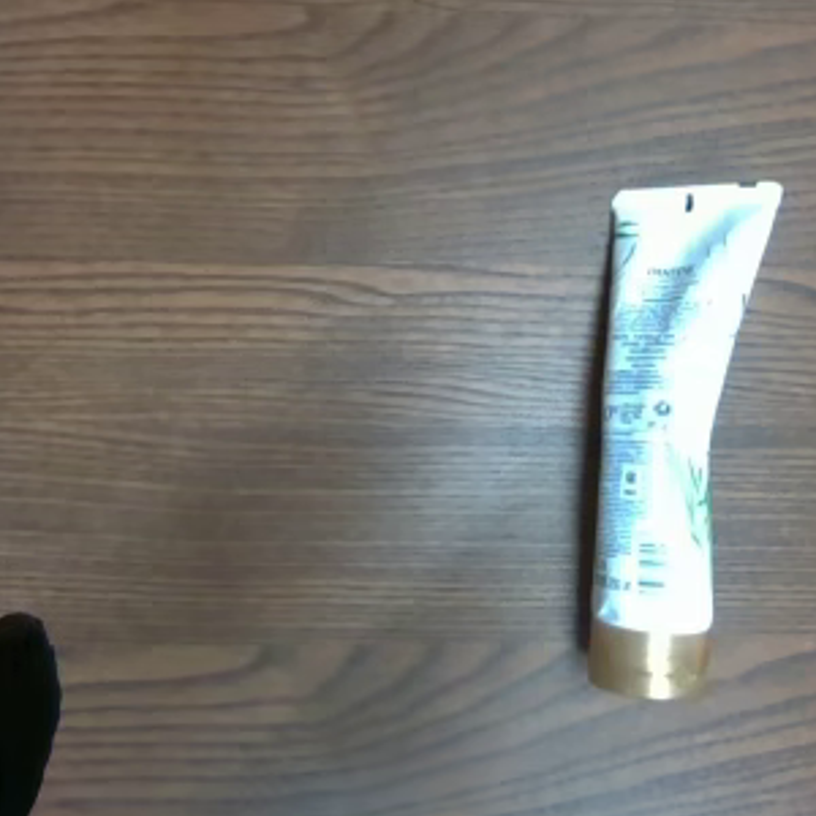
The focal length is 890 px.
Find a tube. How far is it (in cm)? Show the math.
Location: (692, 229)
Opposite edges: (619, 691), (699, 186)
Span in the image = sqrt((699 - 619)**2 + (691 - 186)**2) = 511 px
True span ~ 20.9 cm
Depth = focal length * true span / span in the image = 890 * 20.9 / 511 = 36.4 cm
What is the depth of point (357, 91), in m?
0.401
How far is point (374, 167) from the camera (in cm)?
39.7
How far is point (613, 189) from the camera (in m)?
0.406
